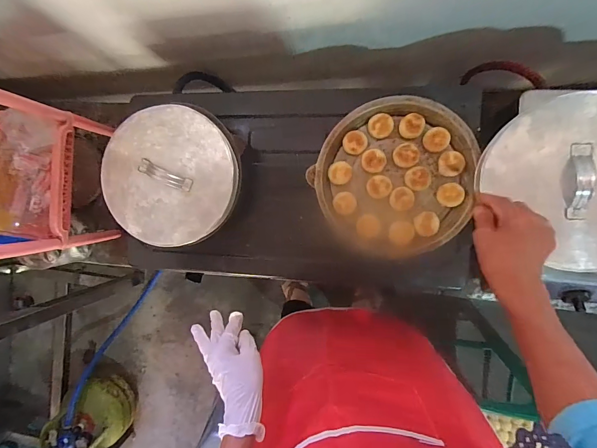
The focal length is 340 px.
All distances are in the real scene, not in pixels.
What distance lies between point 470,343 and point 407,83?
2.765 ft

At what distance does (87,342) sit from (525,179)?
4.694 feet

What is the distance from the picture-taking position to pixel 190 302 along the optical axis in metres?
1.283

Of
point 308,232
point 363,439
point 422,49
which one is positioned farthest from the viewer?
point 308,232

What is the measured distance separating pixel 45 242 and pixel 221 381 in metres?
0.456

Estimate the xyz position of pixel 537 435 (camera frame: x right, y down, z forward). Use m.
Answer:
(0.189, 0.169, 0.291)

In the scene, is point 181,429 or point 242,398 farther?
point 181,429

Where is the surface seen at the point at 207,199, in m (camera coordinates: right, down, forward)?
(-0.167, -0.044, 0.607)

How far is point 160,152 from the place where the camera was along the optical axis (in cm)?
60.7

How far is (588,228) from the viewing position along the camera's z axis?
0.539m

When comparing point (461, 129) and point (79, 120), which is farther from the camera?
point (79, 120)

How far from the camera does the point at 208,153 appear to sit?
1.960 ft

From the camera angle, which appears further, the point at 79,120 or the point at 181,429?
the point at 181,429

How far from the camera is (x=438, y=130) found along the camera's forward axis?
589mm

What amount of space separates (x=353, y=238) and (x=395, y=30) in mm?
445

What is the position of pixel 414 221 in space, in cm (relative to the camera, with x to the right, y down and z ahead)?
(19.8, -0.5, 61.1)

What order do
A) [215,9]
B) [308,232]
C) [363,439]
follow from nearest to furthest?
[363,439] → [215,9] → [308,232]

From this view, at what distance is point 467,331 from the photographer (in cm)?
117.0

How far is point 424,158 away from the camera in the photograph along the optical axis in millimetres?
617

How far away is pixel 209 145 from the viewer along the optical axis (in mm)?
596

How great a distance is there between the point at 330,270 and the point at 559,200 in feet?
2.438

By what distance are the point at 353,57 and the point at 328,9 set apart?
35.3 cm

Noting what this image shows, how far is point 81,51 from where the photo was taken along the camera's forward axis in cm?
73.0
